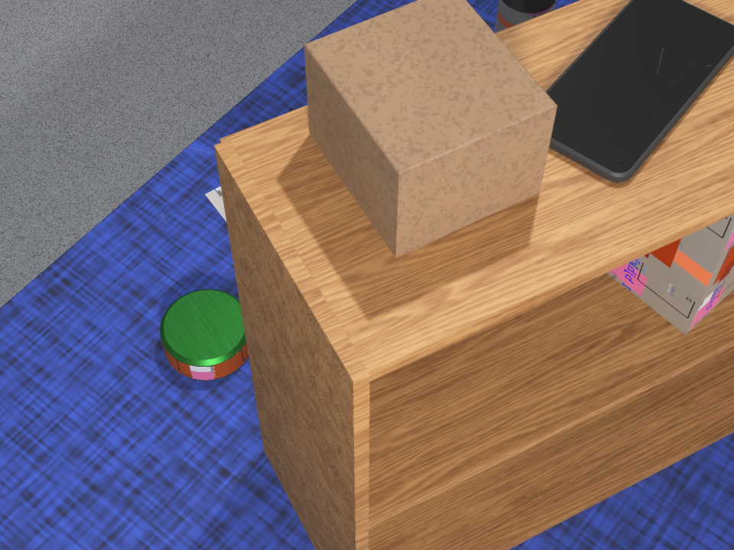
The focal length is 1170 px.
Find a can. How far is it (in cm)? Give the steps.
Location: (204, 334)
Edge pixels: (195, 291), (210, 380)
Span in the image = √((210 − 195)² + (380 − 291)²) = 90 px
Real span ≈ 8.7 cm
Distance from the camera = focal length × real span / span in the image = 1170 × 8.7 / 90 = 113.1 cm
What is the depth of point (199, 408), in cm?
108.1
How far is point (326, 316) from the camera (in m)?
0.64
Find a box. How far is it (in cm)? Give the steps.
Location: (427, 120)
Edge pixels: (384, 13), (479, 219)
Span in the image = √((479 − 384)² + (219 − 13)²) = 227 px
Real span ≈ 12.8 cm
Distance from the camera = focal length × real span / span in the image = 1170 × 12.8 / 227 = 66.0 cm
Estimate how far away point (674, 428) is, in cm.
105.9
